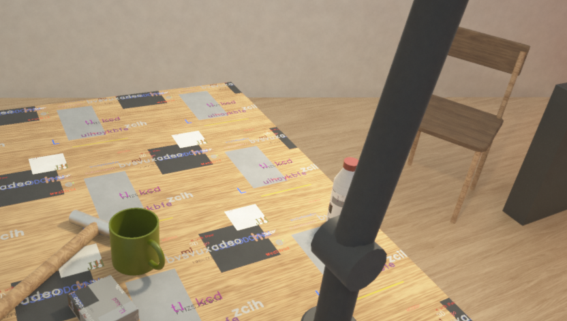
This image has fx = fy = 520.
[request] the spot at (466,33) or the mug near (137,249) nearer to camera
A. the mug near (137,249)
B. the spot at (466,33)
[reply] A. the mug near (137,249)
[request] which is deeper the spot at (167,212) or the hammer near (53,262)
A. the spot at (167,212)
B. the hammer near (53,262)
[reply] A. the spot at (167,212)
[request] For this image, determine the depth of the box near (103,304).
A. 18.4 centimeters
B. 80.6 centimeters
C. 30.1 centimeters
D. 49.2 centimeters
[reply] B. 80.6 centimeters
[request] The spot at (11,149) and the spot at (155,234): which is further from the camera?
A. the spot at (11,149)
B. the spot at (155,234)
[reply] A. the spot at (11,149)
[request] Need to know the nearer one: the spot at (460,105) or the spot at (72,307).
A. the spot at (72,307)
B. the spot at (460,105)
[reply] A. the spot at (72,307)
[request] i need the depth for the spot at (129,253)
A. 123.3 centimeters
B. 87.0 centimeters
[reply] B. 87.0 centimeters
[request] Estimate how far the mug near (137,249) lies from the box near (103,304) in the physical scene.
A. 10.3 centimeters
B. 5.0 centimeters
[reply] A. 10.3 centimeters
